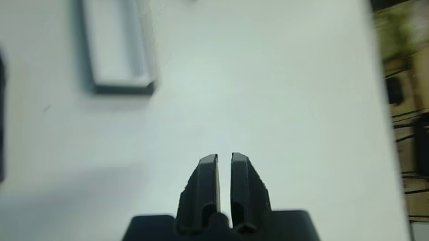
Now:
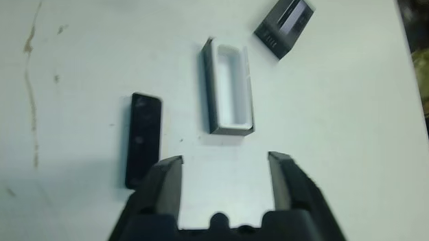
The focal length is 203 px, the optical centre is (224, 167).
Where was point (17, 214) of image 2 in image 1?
out of view
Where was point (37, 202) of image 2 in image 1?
out of view
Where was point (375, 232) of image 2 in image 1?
[326, 194]
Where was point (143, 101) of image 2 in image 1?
out of view
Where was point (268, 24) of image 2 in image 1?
out of view
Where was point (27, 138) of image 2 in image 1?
out of view
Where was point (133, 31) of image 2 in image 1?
out of view
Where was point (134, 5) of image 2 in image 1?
out of view
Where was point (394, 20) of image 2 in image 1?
out of view
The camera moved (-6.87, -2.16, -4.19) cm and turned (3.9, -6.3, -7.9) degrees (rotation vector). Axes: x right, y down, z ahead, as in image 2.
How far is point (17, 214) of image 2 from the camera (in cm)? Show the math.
In image 1: out of view, so can't triangulate
Depth: about 14.8 cm
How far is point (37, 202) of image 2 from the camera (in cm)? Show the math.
In image 1: out of view, so can't triangulate
Depth: about 15.5 cm
